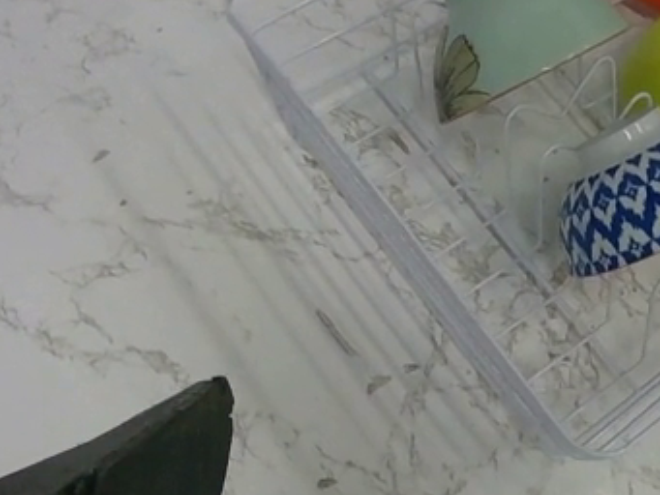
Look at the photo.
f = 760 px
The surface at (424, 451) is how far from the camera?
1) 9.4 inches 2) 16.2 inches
2)
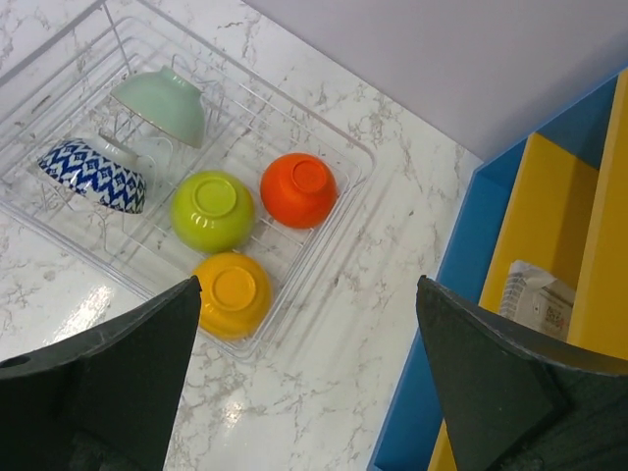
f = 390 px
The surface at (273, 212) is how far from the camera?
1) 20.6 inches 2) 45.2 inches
1)
